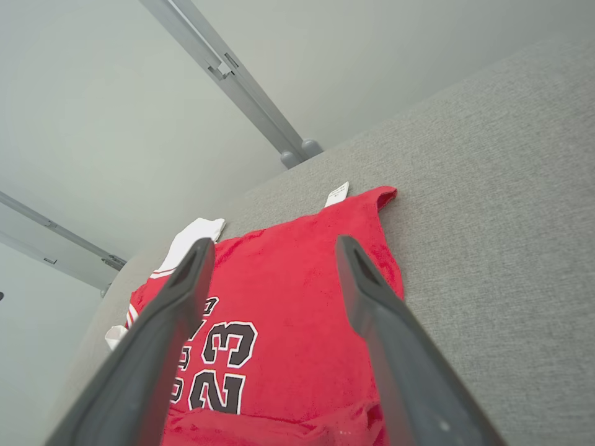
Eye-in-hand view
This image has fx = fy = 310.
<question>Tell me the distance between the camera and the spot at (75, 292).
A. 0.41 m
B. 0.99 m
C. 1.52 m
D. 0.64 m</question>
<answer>B</answer>
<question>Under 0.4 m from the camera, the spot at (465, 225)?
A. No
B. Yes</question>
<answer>B</answer>
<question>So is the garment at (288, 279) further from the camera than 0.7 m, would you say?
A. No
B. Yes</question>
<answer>A</answer>
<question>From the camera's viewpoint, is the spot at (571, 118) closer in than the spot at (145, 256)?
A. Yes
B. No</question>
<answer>A</answer>
